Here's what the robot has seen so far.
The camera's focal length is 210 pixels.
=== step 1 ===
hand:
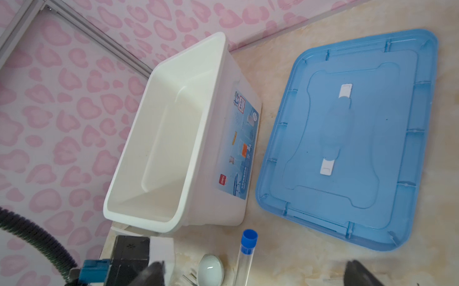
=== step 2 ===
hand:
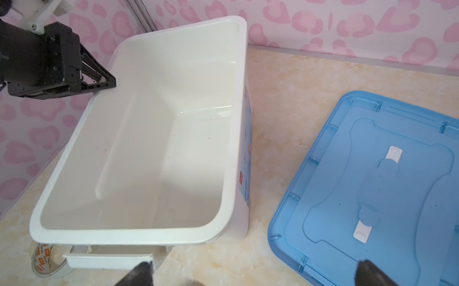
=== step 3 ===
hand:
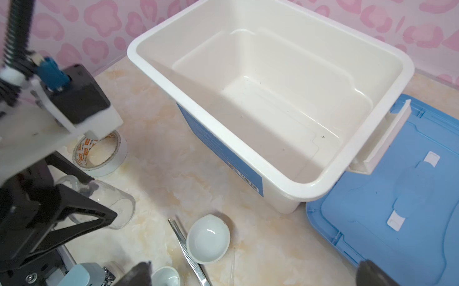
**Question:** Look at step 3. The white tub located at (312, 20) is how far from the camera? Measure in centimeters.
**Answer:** 30.5

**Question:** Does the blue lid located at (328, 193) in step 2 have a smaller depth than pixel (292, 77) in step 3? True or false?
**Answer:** true

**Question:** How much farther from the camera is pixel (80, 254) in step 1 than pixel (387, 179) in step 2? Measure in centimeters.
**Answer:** 44.0

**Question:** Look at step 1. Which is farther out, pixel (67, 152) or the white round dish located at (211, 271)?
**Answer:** pixel (67, 152)

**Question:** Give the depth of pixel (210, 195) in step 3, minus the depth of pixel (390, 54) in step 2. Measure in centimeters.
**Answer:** -6.2

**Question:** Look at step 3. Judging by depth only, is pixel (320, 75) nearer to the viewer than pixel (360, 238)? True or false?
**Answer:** false

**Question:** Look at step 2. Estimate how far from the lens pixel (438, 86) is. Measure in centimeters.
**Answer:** 36.5

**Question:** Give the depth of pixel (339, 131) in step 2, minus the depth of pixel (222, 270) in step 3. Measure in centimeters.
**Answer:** 6.3

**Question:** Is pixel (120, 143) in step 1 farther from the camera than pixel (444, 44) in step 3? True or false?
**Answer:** true

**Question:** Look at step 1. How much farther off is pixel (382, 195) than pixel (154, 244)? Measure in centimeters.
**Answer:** 9.7

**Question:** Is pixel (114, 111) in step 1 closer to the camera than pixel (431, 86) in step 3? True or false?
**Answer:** false

